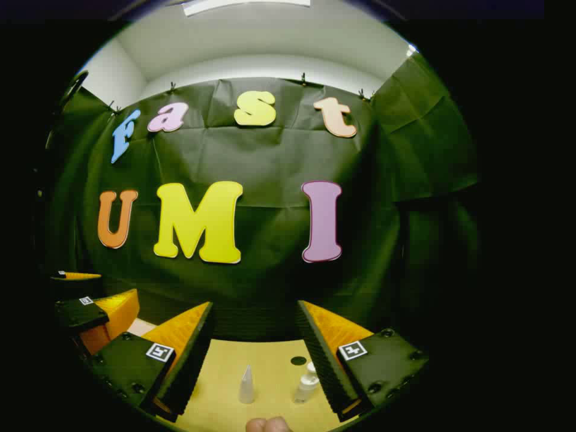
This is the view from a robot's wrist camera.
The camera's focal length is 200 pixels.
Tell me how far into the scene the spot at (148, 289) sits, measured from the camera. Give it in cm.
approx. 63.1 centimeters
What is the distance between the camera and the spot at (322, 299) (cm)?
approx. 72.9 centimeters
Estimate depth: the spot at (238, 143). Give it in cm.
approx. 75.1 centimeters
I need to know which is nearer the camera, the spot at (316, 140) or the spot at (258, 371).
the spot at (258, 371)
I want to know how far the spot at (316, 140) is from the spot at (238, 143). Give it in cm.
approx. 32.6 centimeters
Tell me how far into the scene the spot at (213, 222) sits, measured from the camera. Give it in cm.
approx. 67.6 centimeters
